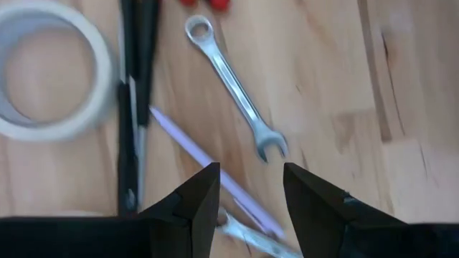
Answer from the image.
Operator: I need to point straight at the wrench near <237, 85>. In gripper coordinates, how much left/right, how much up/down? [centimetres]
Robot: left by 0.6 cm, up by 2.4 cm
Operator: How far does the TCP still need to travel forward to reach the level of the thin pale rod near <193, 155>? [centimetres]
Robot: 6.5 cm
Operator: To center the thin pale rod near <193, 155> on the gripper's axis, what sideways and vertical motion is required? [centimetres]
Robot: left by 3.9 cm, down by 2.5 cm
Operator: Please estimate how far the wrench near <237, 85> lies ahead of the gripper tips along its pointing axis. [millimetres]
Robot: 87 mm
